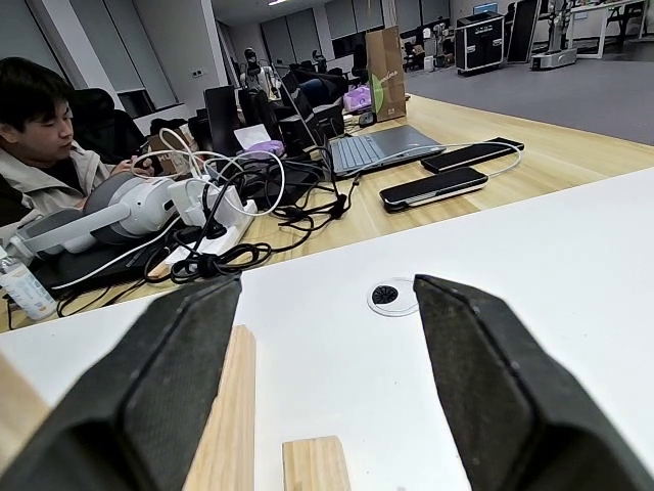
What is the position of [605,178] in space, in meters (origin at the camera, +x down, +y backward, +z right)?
(-0.115, -0.419, 0.378)

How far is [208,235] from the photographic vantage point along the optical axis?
50.9cm

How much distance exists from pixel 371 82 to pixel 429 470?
1.22 metres

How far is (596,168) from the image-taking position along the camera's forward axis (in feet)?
1.48

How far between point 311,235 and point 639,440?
1.351 feet

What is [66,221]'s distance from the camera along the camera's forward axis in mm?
656

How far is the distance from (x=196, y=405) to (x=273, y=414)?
0.18m

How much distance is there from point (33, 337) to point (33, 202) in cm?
66.0

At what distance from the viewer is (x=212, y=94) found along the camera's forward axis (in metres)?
0.83

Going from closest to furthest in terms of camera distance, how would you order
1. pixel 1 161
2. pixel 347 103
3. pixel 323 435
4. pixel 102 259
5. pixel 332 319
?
pixel 323 435
pixel 332 319
pixel 102 259
pixel 1 161
pixel 347 103

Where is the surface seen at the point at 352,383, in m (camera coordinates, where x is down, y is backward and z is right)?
(0.094, -0.244, 0.020)

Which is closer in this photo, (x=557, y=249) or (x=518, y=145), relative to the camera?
(x=557, y=249)

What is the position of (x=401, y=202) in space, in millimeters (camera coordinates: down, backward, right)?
(-97, -488, 118)

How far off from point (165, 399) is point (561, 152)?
26.13 inches

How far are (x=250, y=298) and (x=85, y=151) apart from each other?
1.08m

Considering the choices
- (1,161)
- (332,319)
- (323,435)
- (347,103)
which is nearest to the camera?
(323,435)

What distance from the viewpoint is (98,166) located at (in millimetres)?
1082

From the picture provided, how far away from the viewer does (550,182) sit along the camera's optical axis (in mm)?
447

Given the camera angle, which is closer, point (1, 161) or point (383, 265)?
point (383, 265)

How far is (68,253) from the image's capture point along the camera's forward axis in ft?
2.03

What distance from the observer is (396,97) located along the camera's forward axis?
1.13 metres

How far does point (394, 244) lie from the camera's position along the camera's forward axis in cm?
39.7
